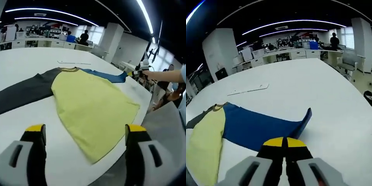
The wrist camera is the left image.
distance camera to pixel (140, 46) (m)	3.6
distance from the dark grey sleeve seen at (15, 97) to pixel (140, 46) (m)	5.4
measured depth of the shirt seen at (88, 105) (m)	0.3
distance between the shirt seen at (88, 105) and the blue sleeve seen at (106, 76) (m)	0.3
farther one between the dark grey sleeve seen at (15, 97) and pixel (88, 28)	pixel (88, 28)
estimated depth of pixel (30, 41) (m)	2.8
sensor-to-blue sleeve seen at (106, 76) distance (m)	0.6
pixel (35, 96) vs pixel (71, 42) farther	pixel (71, 42)
